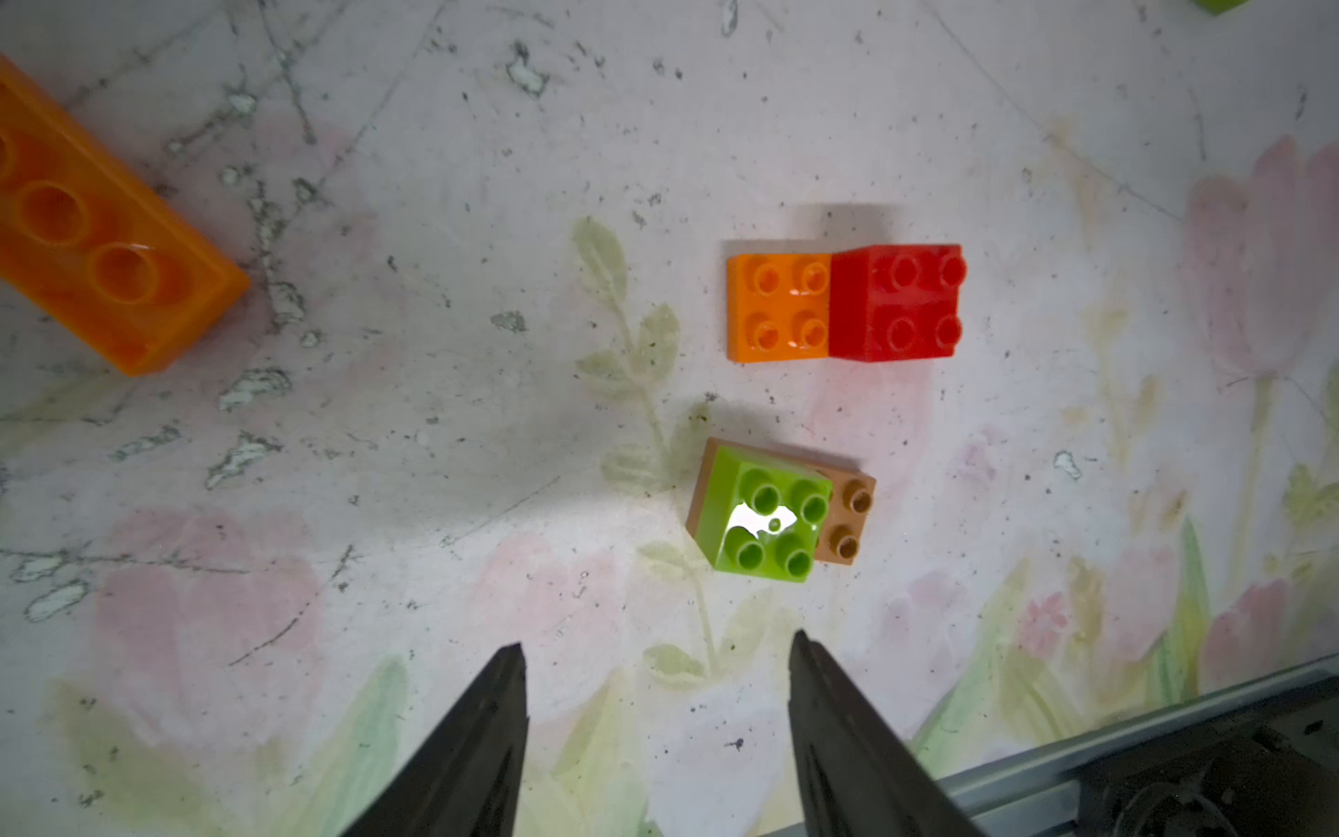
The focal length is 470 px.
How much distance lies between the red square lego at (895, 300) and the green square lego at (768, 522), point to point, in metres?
0.071 m.
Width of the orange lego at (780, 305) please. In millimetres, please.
34 mm.
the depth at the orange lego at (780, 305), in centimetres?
14.9 cm.
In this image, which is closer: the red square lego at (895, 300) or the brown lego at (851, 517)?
The red square lego.
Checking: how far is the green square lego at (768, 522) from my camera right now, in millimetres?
138 mm.
